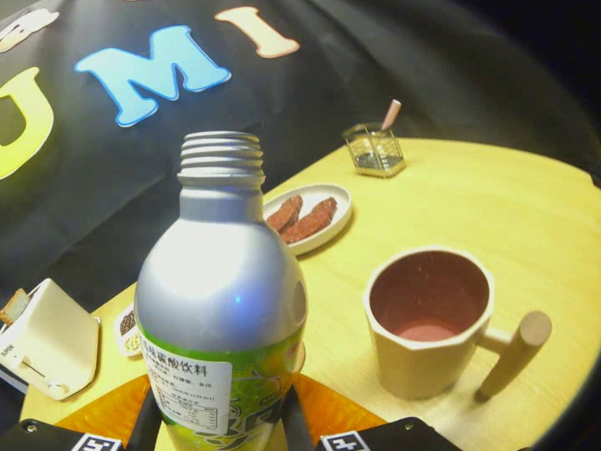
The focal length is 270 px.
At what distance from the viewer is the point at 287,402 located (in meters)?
0.101

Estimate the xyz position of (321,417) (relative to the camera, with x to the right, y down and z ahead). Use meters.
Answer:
(0.015, 0.084, 0.083)

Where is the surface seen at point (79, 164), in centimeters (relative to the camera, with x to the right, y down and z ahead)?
(-45.4, -17.8, 43.9)

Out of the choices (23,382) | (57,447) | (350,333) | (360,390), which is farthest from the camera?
(23,382)

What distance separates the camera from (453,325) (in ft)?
0.615

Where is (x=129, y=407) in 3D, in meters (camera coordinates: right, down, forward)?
(-0.066, 0.086, 0.072)

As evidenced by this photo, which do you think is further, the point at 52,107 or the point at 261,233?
the point at 52,107

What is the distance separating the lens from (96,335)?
12.81 inches

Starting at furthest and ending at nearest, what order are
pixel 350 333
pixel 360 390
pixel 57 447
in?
pixel 350 333, pixel 360 390, pixel 57 447

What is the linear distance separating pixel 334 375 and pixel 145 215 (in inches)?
21.26

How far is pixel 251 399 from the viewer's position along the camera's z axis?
0.077 metres

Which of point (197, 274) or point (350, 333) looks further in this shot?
point (350, 333)

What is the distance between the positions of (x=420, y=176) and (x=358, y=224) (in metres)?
0.191

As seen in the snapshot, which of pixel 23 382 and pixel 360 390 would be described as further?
pixel 23 382

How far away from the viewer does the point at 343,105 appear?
0.818 meters

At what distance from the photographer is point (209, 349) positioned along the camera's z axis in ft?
0.217

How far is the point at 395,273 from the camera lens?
184 millimetres

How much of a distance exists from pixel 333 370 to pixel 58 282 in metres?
0.626

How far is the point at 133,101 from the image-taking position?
48.5 centimetres

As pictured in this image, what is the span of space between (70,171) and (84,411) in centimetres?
59.3

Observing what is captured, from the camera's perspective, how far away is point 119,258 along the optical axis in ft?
1.708

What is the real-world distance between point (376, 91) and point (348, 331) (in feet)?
3.163

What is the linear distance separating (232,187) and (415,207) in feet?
1.237
